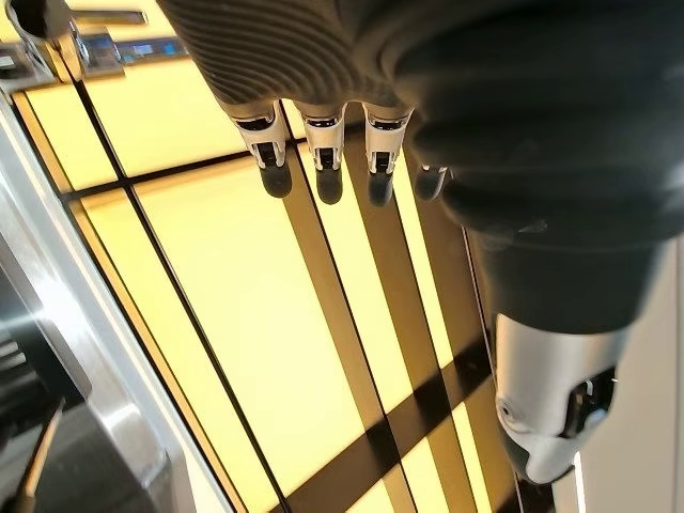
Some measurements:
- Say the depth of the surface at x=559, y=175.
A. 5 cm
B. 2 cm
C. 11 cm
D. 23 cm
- A
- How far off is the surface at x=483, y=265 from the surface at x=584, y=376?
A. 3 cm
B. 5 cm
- A
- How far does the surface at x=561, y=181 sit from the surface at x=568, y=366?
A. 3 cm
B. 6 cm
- A
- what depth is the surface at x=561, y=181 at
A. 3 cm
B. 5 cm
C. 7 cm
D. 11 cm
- B
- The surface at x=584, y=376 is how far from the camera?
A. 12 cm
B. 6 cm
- B
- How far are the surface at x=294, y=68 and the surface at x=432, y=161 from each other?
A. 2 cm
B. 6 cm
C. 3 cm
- C
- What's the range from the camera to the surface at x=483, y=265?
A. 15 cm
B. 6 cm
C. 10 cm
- B
